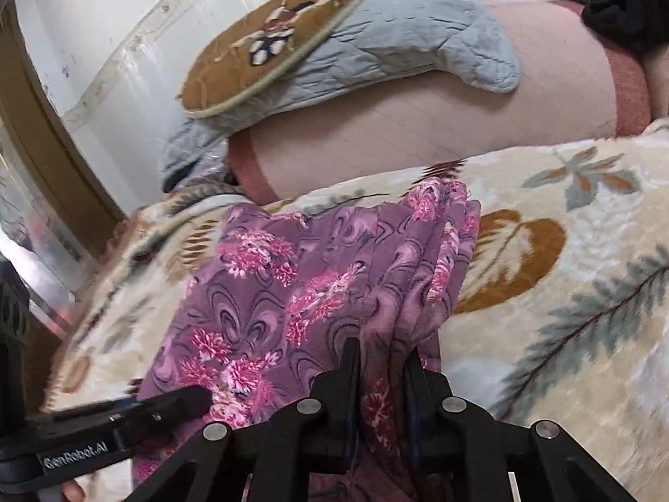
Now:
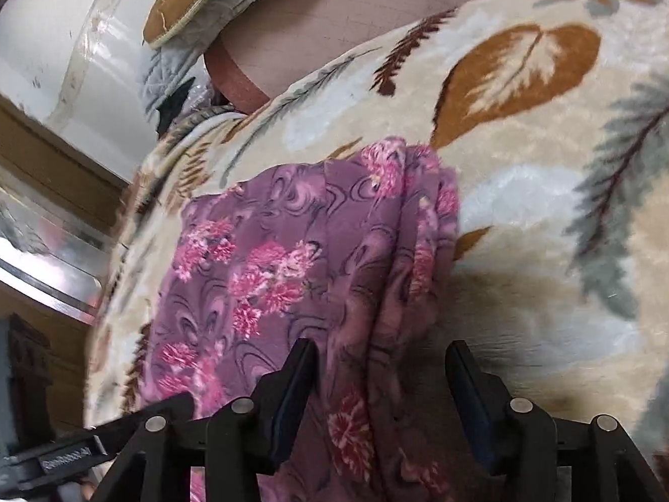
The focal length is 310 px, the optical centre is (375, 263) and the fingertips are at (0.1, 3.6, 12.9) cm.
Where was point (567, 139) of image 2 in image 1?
[506, 340]
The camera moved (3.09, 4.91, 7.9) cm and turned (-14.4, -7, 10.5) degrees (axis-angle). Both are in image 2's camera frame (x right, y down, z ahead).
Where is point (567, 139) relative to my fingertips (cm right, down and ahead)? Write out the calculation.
Match in image 1: (506, 340)
Lens distortion: too large to triangulate
Estimated depth ~ 13.3 cm
Right of the camera ~ 10.2 cm
Down from the camera ~ -6.6 cm
Offset = (right, down, depth) - fingertips = (10.2, -6.6, 13.3) - (0.1, 3.6, 12.9) = (10.1, -10.2, 0.4) cm
Would closing now pinch that exact spot? no
